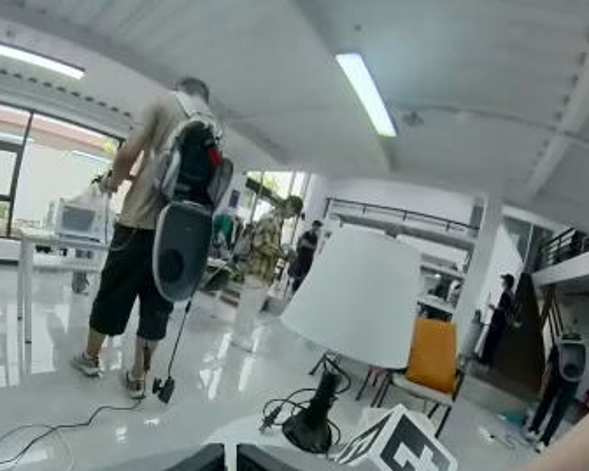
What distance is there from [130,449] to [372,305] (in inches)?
46.82

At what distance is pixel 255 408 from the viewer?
1.433 m

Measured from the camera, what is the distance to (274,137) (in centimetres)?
442.8

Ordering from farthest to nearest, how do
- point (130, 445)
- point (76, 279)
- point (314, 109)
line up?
point (314, 109)
point (76, 279)
point (130, 445)

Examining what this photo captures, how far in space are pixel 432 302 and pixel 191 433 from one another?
3081 millimetres

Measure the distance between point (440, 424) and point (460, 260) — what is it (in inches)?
118.93

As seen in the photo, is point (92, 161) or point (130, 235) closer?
point (130, 235)

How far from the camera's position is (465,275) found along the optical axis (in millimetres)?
3154

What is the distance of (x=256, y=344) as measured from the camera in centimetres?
267.3

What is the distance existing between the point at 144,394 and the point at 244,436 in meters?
1.267

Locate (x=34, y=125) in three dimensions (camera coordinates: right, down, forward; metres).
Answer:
(-3.827, -2.106, 2.997)

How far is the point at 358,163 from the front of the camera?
4.586m

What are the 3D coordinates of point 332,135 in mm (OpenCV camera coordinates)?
(553, -1421, 3946)

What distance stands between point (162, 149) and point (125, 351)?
149.8cm

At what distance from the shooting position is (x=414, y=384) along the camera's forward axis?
5.299 feet

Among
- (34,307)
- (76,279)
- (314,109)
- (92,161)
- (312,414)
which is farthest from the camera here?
(92,161)

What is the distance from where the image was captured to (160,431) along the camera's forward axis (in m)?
0.918

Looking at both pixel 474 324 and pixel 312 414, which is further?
pixel 474 324

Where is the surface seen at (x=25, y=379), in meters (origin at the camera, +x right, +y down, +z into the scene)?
(-1.449, 0.694, 0.814)

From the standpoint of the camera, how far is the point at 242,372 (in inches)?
75.42

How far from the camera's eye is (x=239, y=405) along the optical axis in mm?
1409

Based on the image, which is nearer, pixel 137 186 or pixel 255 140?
pixel 137 186

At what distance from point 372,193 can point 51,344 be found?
610.2cm
